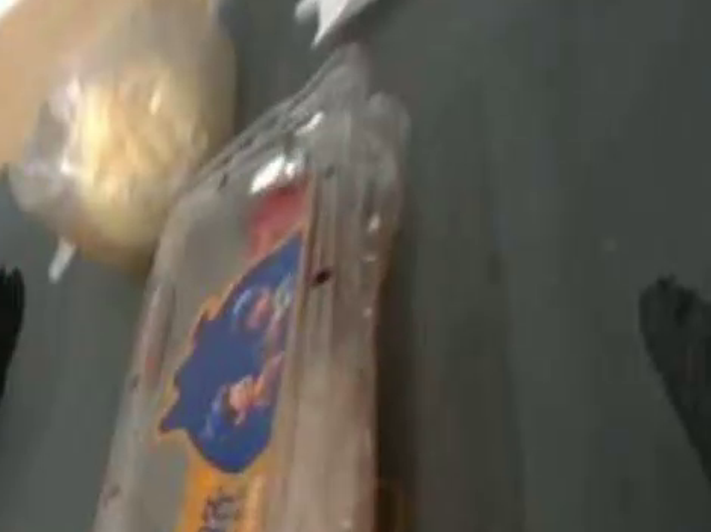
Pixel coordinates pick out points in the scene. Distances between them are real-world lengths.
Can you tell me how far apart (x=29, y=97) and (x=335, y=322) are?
490mm

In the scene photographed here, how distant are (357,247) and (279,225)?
0.031 meters

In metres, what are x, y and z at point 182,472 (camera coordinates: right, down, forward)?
(-0.049, 0.044, 0.203)

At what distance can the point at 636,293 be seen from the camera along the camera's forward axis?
198mm

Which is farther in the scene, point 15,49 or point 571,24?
point 15,49

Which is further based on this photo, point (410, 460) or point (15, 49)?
point (15, 49)

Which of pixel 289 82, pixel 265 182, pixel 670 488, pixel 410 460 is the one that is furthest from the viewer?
pixel 289 82

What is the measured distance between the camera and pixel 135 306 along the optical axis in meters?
0.332

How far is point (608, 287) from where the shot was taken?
0.204 m

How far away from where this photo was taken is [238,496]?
187mm

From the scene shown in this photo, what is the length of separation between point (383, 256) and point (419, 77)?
0.082 metres

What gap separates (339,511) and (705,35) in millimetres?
146

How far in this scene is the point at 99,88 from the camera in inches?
12.88

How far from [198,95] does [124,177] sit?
0.043 m

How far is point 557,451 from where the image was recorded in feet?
0.624

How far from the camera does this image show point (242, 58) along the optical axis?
38.0 centimetres

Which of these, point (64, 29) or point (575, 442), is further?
point (64, 29)

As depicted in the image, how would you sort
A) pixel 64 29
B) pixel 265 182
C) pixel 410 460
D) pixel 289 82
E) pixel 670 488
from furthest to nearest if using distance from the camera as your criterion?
pixel 64 29
pixel 289 82
pixel 265 182
pixel 410 460
pixel 670 488

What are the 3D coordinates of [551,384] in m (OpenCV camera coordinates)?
(0.050, 0.023, 0.200)

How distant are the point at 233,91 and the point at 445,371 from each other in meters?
0.174

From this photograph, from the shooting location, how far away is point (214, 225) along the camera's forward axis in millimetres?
262

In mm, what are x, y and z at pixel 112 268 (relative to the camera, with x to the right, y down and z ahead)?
(-121, 1, 357)

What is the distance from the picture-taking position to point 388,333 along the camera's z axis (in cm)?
24.0
